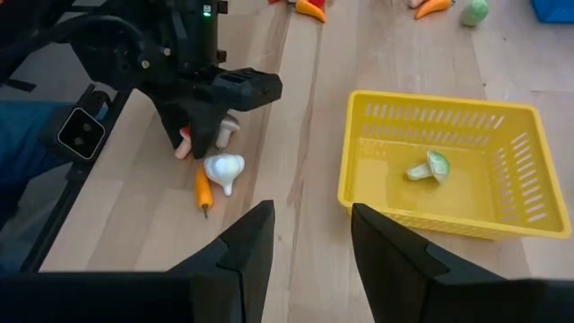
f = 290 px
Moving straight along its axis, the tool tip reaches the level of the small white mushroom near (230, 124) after 20 centimetres.
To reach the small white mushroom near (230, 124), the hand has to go left.
